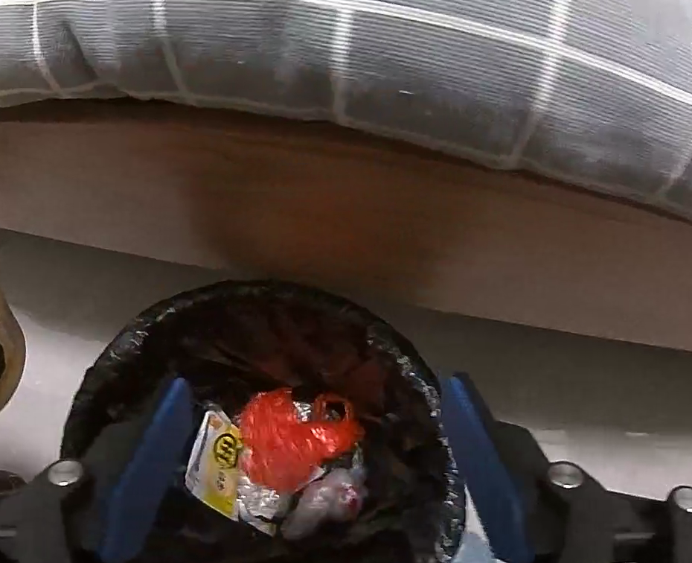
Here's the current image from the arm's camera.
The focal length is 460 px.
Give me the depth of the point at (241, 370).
It's roughly 400 mm from the lens.
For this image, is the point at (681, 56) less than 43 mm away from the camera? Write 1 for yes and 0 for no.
0
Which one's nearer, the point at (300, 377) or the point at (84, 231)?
The point at (84, 231) is the nearer one.
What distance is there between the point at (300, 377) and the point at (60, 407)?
They're about 376 mm apart.
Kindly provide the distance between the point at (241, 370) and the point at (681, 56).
roughly 389 mm
